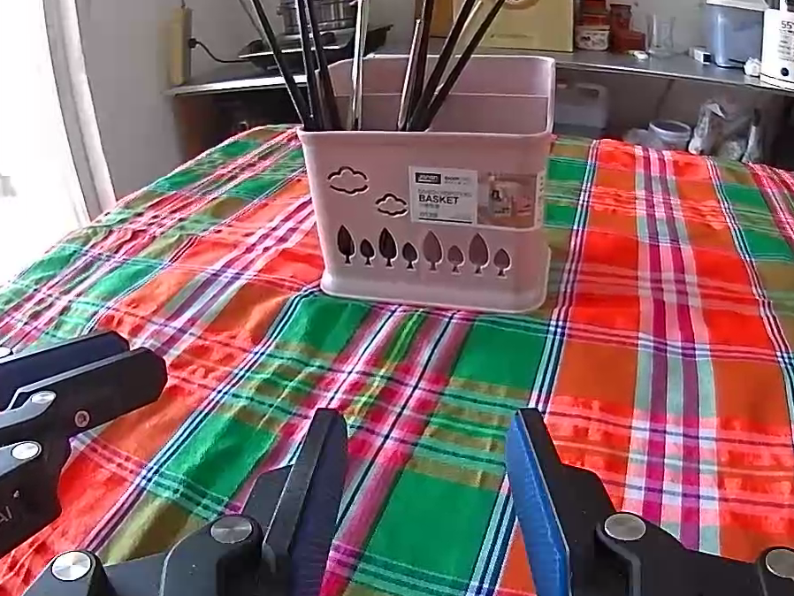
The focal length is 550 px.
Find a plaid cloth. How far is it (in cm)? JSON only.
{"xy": [723, 347], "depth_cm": 27.7}
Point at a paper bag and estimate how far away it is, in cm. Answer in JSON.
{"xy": [537, 19], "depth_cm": 125.2}
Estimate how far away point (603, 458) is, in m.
0.225
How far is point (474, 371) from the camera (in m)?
0.283
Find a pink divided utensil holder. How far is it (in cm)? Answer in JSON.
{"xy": [438, 216], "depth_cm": 31.2}
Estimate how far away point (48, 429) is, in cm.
11.4
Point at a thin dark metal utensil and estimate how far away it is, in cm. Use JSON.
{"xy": [301, 108], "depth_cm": 31.4}
